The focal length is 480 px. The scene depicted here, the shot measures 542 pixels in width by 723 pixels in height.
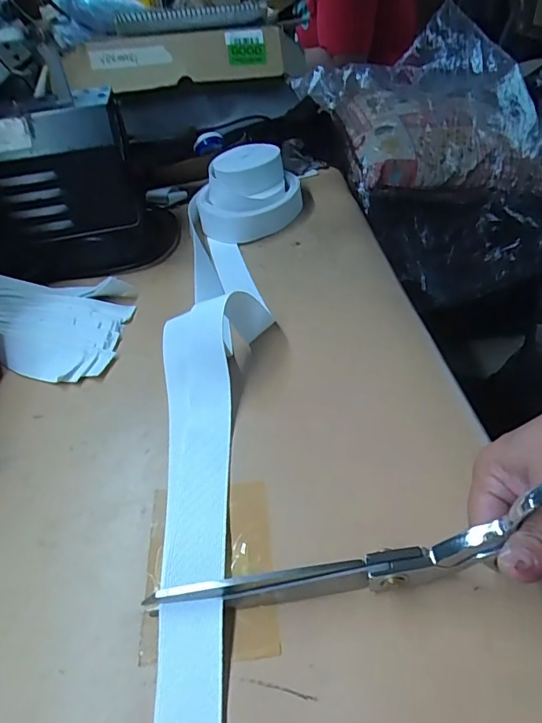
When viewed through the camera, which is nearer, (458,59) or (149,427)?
(149,427)

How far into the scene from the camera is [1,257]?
0.498 metres

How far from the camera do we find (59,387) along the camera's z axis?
0.395 meters

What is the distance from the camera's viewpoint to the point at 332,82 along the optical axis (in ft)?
2.503

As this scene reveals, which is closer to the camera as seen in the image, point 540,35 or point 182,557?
point 182,557

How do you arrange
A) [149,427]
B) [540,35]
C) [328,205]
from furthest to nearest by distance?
[540,35] → [328,205] → [149,427]

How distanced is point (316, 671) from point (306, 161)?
62.9 cm

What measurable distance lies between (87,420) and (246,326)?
0.148 metres

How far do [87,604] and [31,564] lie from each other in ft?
0.152

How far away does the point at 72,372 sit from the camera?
0.401 metres

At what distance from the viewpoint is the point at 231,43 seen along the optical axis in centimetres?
61.1

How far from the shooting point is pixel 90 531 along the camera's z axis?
29.6cm

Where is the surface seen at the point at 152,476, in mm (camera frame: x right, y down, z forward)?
(-80, 78, 323)

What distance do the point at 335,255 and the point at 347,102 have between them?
0.360 metres

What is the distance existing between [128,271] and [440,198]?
430 mm

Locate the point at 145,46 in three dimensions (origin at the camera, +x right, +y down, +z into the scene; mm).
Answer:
(-159, -399, 605)

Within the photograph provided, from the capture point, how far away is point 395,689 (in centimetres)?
21.9

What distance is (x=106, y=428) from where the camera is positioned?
35.9 centimetres

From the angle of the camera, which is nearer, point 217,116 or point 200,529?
point 200,529

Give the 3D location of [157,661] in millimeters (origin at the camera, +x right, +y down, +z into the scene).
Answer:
(-56, 149, 238)

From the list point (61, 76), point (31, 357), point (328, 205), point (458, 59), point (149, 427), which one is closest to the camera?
point (149, 427)

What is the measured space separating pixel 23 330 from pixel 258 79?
1.464 ft

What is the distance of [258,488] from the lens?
0.310 metres
